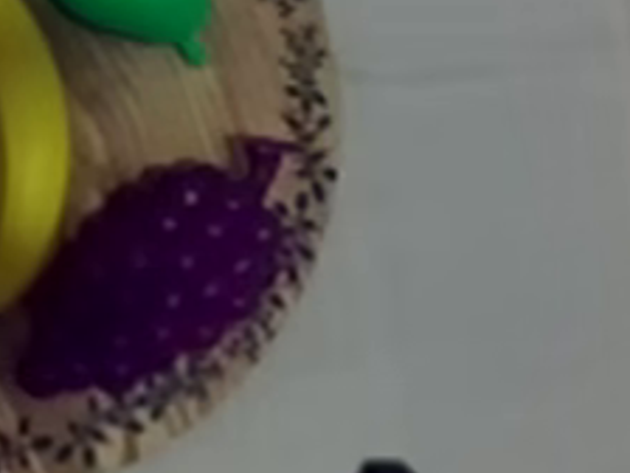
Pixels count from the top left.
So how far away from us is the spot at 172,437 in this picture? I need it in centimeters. 42.7
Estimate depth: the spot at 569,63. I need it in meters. 0.551
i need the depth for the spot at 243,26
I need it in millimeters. 453
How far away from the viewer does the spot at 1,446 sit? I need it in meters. 0.394
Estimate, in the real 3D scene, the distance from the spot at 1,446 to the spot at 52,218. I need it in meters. 0.089
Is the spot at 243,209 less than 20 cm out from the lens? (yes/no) No
